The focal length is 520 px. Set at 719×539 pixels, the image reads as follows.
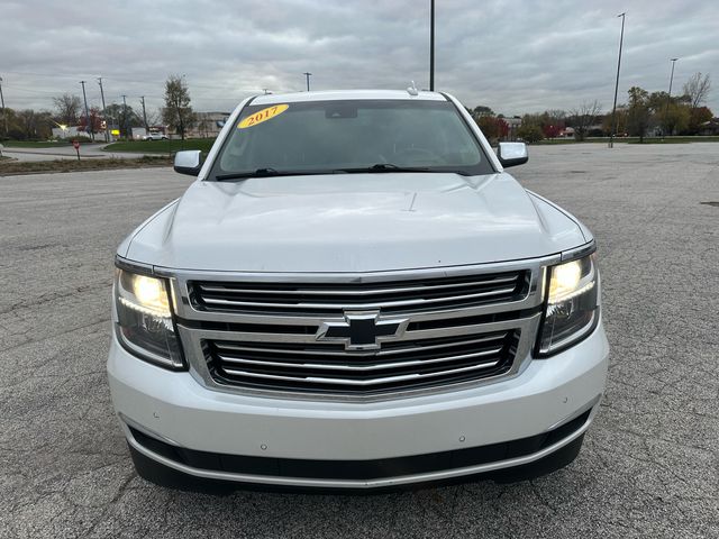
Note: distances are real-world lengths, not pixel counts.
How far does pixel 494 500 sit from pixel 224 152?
255cm

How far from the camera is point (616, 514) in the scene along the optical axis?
2.17 metres

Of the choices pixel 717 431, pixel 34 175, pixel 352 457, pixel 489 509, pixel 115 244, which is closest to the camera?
pixel 352 457

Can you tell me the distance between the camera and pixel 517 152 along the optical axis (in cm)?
376

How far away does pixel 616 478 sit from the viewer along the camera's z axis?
7.83 ft

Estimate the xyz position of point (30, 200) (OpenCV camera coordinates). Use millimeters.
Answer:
(-8155, -1715, 12953)

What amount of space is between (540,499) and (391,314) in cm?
121

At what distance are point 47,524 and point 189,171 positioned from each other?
90.3 inches

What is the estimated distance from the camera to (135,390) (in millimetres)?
1870

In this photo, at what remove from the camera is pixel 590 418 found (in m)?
2.03

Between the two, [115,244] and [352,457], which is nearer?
[352,457]

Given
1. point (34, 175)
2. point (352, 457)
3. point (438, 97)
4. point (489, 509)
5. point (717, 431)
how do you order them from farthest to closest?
point (34, 175), point (438, 97), point (717, 431), point (489, 509), point (352, 457)

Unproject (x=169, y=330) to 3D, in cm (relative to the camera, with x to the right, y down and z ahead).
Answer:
(-68, 22, 186)

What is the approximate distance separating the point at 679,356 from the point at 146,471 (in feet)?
11.3

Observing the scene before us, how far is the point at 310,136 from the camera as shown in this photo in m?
3.40

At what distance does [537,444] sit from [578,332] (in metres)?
0.45

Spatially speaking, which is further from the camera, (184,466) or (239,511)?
(239,511)

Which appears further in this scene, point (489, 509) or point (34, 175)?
point (34, 175)

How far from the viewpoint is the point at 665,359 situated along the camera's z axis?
3.57 m

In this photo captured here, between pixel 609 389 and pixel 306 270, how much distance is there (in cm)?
235

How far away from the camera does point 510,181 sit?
9.18ft

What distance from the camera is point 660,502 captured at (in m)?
2.23

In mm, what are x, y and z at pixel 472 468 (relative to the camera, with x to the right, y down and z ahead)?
(393, 694, 1817)
